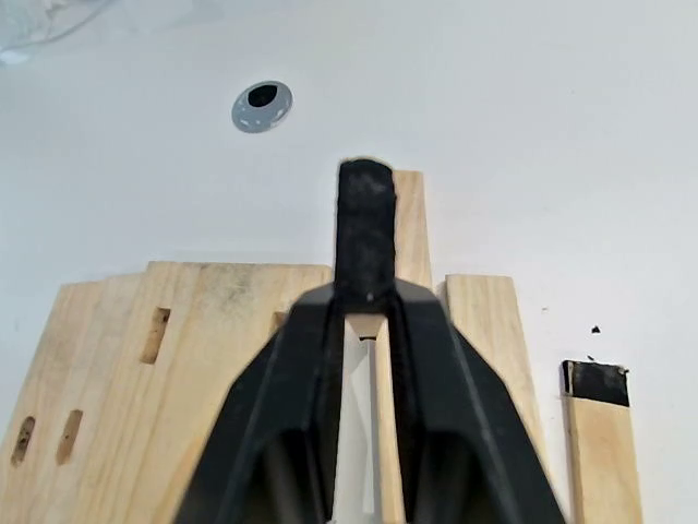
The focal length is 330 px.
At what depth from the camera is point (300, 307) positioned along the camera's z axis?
8.5 centimetres

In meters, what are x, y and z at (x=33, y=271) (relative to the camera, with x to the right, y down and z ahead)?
(-0.284, -0.005, 0.291)

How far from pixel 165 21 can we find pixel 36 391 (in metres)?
0.425

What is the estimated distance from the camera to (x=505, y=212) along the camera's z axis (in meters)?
0.225

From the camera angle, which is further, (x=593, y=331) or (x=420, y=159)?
(x=420, y=159)

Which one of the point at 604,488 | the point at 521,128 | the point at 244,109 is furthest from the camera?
the point at 244,109

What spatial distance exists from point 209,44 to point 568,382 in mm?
452

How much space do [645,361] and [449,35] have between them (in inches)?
11.61

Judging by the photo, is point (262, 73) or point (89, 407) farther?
point (262, 73)

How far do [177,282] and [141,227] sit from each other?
96 millimetres

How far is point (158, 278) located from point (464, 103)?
0.871ft

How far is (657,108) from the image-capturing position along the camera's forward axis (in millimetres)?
231

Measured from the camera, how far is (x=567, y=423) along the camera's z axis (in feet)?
0.571

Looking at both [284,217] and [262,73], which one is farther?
[262,73]

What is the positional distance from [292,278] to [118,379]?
12.6 cm

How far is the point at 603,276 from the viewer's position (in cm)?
19.8

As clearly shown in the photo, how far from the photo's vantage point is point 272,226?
0.845ft

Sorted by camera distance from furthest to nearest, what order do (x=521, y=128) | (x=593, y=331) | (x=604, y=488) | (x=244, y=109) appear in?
(x=244, y=109)
(x=521, y=128)
(x=593, y=331)
(x=604, y=488)

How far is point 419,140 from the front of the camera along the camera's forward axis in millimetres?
260

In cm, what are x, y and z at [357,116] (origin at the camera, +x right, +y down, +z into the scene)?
(0.2, -13.7, 28.2)

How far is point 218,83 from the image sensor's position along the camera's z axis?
1.097ft

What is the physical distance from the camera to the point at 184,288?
22.3 cm

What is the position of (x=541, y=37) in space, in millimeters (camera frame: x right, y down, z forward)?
(155, -199, 274)
